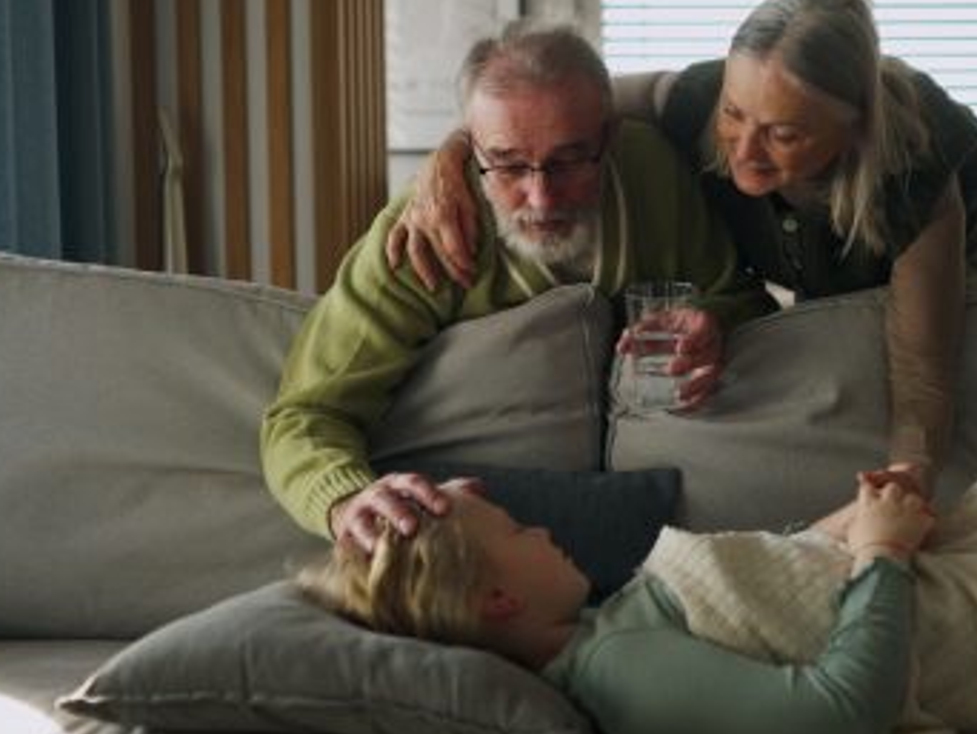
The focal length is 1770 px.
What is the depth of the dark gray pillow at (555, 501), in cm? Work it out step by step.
Opposite edges: (382, 468), (681, 476)
Physical size ≈ 38.1 cm
Size in the image = sqrt((681 - 382)^2 + (476 - 468)^2) = 299 px
Depth = focal length * physical size / size in the image = 1770 * 38.1 / 299 = 225.5 cm
